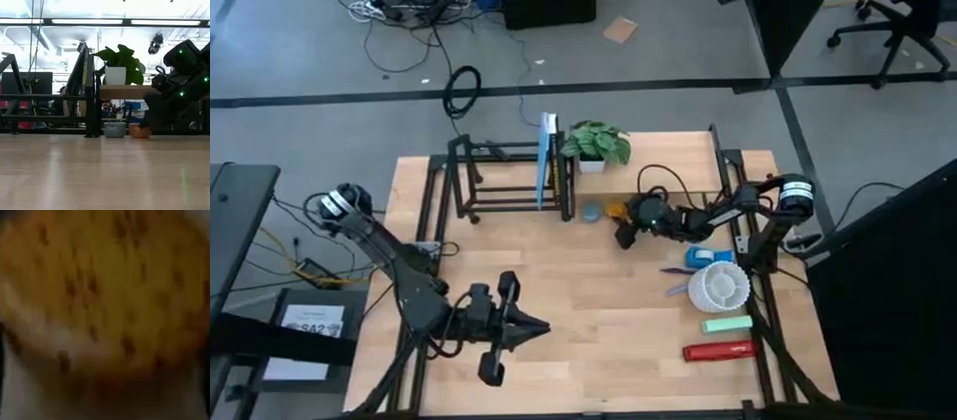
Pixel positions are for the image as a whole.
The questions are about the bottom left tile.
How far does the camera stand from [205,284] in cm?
10.2

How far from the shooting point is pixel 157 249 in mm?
106

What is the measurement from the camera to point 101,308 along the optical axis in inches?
3.84

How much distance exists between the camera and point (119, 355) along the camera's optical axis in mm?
93

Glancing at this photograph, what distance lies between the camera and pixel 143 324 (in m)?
0.096

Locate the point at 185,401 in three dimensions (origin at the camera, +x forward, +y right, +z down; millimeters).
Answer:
(133, 23, 25)

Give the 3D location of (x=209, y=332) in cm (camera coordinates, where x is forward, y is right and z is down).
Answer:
(10.1, 2.3, 0.4)

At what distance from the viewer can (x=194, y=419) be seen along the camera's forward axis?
13.1 centimetres

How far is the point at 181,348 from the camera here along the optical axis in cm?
9.6

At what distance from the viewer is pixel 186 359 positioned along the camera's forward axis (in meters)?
0.098

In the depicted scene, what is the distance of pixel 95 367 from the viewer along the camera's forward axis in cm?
9.3
